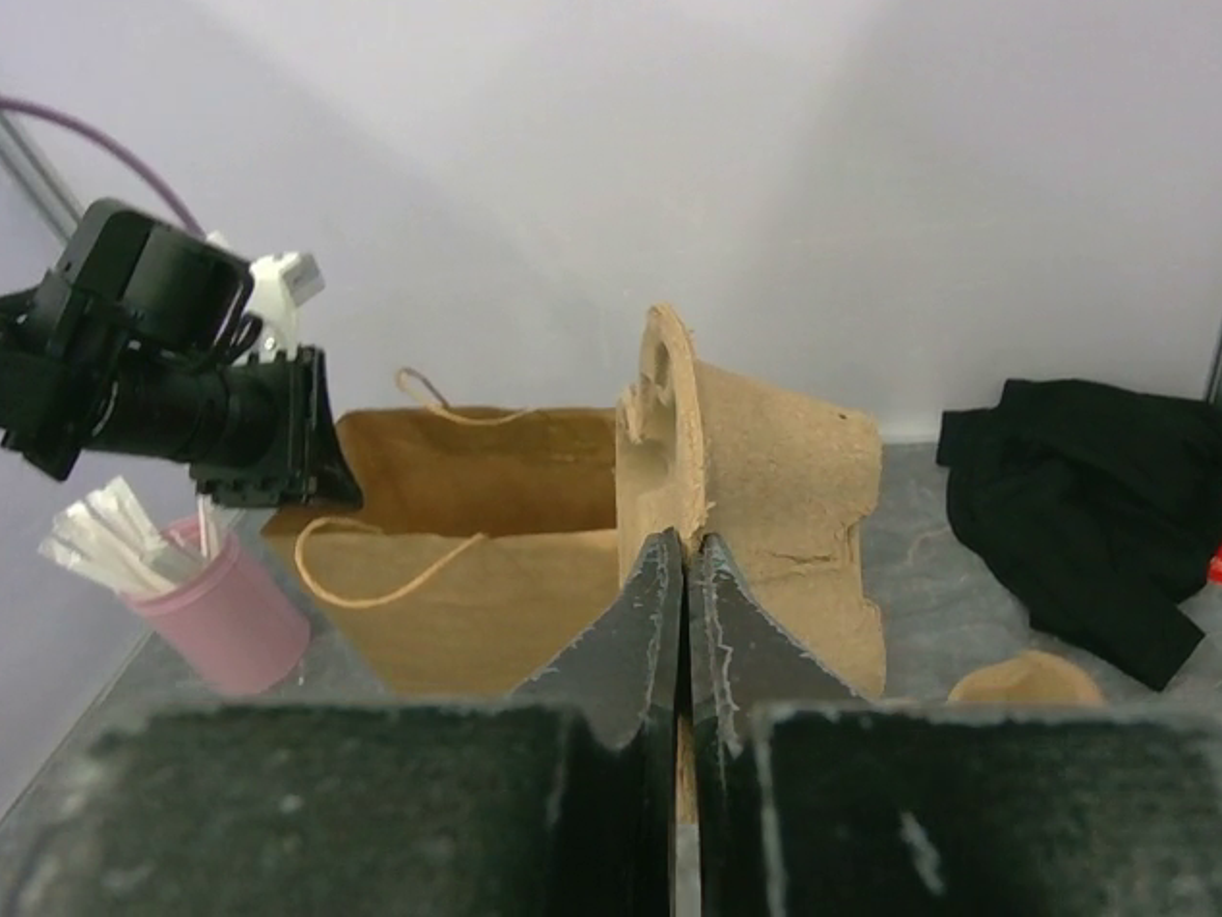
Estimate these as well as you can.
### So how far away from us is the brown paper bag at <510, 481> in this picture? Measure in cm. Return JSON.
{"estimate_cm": 60.6}

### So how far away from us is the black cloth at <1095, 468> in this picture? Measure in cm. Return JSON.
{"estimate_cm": 73.0}

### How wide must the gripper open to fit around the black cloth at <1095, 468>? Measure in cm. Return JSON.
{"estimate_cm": 25.6}

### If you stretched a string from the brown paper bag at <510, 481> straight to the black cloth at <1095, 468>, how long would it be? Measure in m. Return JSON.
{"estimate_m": 0.501}

